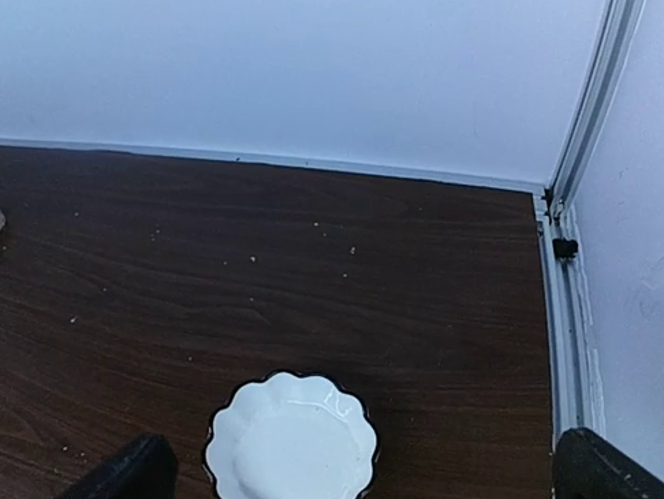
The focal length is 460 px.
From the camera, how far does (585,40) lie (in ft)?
1.389

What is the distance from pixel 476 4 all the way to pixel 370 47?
5.13 inches

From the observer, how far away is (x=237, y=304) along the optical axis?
1.585 ft

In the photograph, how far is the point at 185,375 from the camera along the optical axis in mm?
431

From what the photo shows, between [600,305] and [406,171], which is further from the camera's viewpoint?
[406,171]

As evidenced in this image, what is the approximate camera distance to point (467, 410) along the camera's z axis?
395mm

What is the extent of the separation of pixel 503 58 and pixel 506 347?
317 millimetres

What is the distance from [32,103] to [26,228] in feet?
0.812

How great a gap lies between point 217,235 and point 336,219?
5.66 inches

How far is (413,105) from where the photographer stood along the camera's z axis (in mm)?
542

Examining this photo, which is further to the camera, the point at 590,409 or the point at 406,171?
the point at 406,171

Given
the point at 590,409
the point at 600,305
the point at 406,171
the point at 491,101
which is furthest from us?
the point at 406,171

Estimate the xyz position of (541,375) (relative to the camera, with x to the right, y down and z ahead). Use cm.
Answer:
(20.3, 12.6, 41.1)

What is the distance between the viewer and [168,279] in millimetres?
507

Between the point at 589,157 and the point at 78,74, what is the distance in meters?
0.728

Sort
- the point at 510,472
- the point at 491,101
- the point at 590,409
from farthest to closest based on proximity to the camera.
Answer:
the point at 491,101 → the point at 590,409 → the point at 510,472

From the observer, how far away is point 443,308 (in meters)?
0.467

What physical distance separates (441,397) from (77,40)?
25.67 inches

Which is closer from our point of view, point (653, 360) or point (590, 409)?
point (653, 360)

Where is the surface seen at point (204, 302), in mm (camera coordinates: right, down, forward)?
(-137, 58, 485)

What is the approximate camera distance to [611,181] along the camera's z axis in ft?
1.462

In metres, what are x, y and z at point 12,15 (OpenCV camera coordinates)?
(-0.493, -0.342, 0.527)

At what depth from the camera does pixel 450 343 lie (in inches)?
17.37
